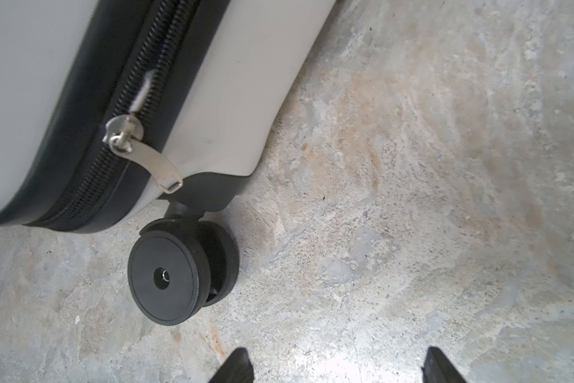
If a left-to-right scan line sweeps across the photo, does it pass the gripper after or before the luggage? after
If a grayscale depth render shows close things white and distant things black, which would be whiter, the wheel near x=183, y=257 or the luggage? the luggage
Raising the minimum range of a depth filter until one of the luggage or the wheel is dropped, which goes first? the luggage
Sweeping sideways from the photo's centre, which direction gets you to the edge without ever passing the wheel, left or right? right
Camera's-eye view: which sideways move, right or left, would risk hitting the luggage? left
